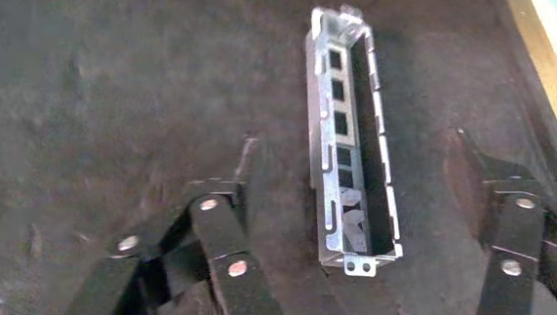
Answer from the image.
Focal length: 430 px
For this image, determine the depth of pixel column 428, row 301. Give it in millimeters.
201 mm.
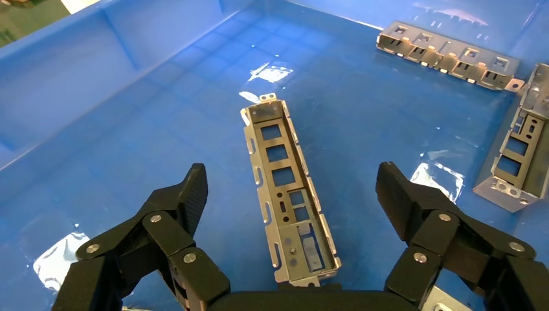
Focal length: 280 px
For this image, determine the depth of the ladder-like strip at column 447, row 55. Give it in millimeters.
245 mm.
